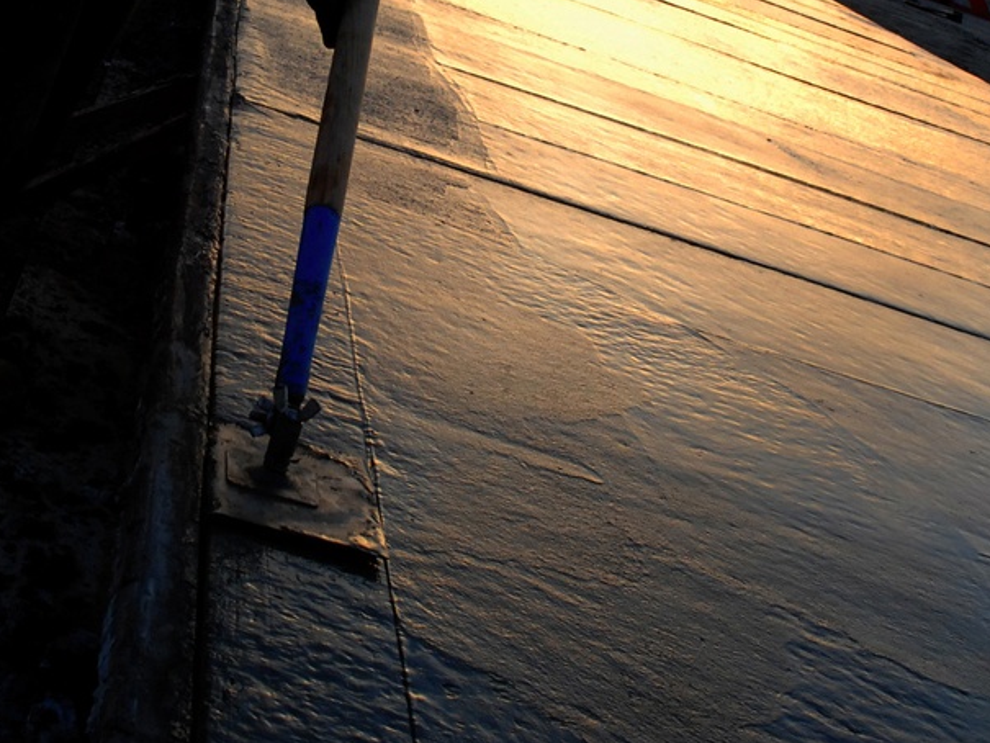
What is the longest measurement of the blue handle grip? -> 0.19 m, roughly.
Tell me the distance from the viewpoint to the concrete float tool. -> Depth: 1.61 m.
Tell me the distance from the viewpoint to the blue handle grip. -> Roughly 1.71 m.
Quick one: is the blue handle grip under 0.02 m wide? (Y/N) -> N
